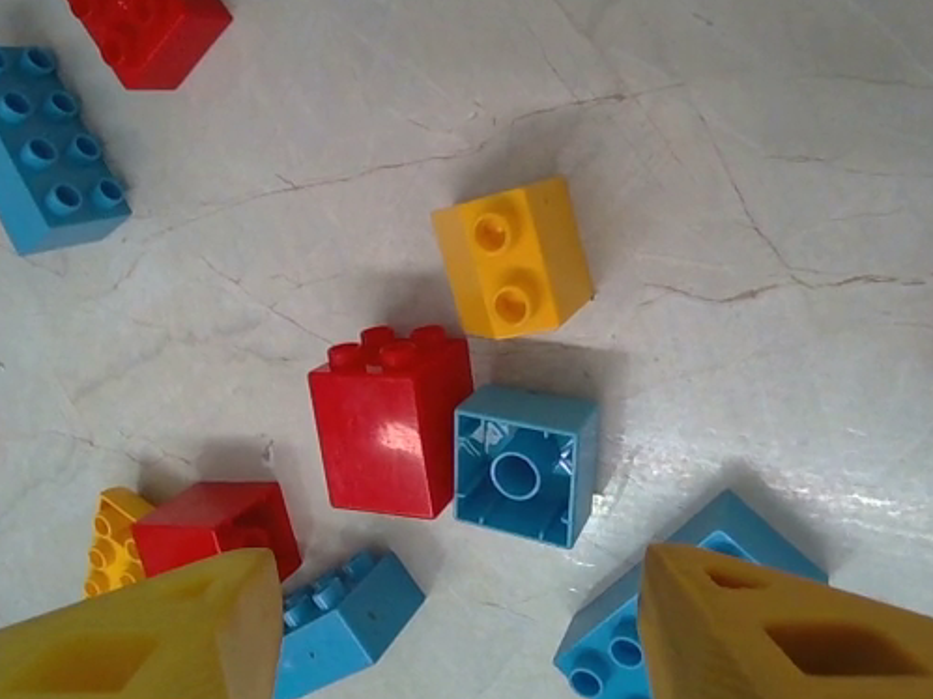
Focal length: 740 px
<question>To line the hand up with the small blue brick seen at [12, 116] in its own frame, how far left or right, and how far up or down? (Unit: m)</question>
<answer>Left: 0.133m, then up: 0.028m</answer>
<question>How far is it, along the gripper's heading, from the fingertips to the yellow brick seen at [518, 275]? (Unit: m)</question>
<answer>0.078m</answer>
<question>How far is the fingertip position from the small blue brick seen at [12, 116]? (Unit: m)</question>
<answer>0.207m</answer>
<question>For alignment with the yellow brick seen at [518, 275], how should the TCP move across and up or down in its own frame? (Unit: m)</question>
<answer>Right: 0.014m, then up: 0.009m</answer>
